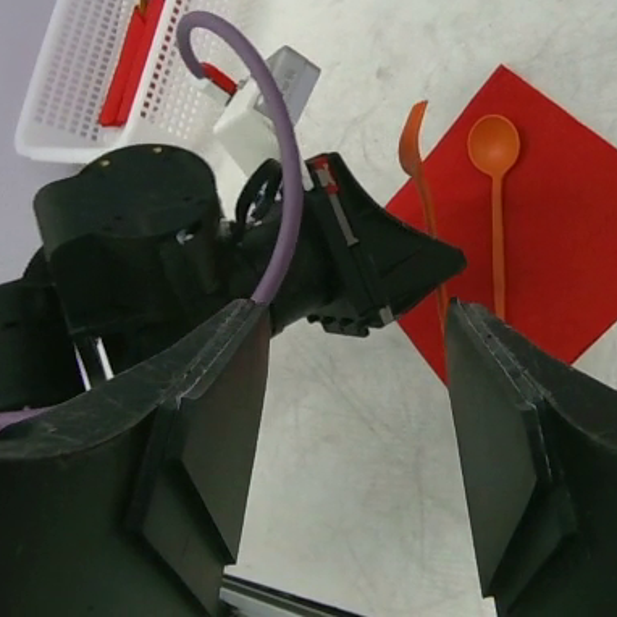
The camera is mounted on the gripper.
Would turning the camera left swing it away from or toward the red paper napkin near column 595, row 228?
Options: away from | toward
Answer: away from
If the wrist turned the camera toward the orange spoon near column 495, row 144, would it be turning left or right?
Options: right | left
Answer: right
